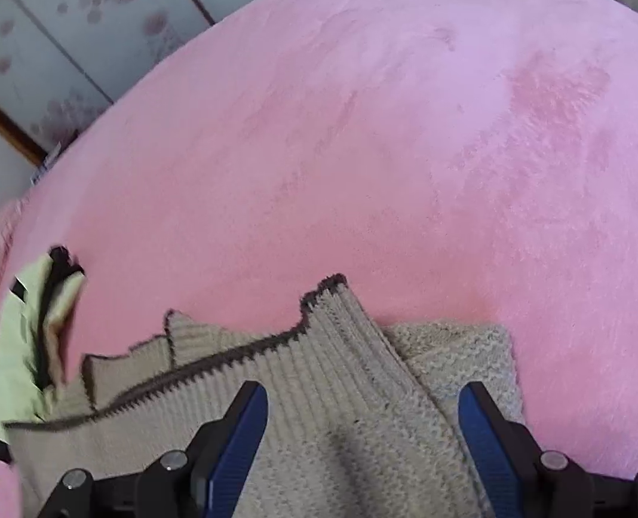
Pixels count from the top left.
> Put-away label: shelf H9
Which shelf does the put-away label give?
Shelf H9
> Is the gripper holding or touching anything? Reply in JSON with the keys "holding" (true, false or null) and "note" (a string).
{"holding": false, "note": "The fingers are apart over a knitted garment with nothing gripped between them; whether they touch the fabric is unclear."}
> Would you say the point at <325, 315> lies more than 300 millimetres from where the camera is?
no
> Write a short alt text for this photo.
A beige knit garment with dark edging lies on a pink plush surface in front of a gripper.
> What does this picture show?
It shows a two-fingered gripper over a beige knitted garment on a soft pink surface, with a pale green and black cloth item at the left.
